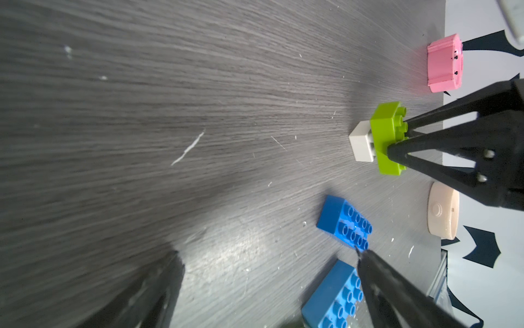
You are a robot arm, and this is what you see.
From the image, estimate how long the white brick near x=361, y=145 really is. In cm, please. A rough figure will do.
about 4 centimetres
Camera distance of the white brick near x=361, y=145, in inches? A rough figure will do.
about 8 inches
